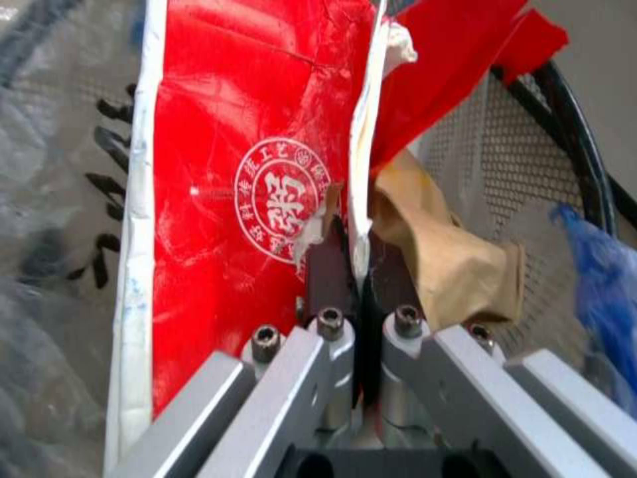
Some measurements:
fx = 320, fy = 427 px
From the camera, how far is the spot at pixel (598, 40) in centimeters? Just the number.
117.2
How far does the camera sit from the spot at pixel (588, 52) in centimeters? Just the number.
119.6
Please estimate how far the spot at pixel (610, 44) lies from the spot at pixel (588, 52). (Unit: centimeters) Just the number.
6.0
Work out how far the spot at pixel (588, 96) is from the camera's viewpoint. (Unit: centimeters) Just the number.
119.9
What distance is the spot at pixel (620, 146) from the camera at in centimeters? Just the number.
113.4
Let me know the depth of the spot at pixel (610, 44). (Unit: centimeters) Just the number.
114.6
